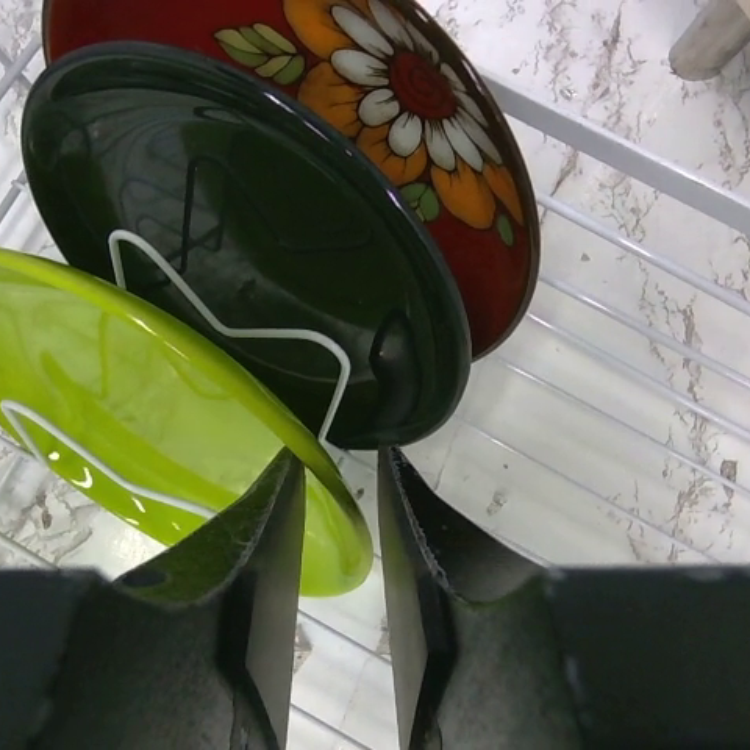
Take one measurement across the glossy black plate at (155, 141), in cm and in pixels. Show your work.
Physical size ≈ 12.4 cm
Opposite edges: (36, 82), (466, 375)
Size in the image = √((466 − 36)² + (375 − 82)²) = 520 px
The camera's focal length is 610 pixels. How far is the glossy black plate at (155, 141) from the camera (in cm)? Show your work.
Distance from the camera = focal length × physical size / size in the image = 610 × 12.4 / 520 = 14.5 cm
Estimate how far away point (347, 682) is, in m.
0.240
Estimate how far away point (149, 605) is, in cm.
4.1
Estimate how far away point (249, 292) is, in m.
0.172
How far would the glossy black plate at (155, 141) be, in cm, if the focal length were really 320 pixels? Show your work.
Distance from the camera = focal length × physical size / size in the image = 320 × 12.4 / 520 = 7.6 cm
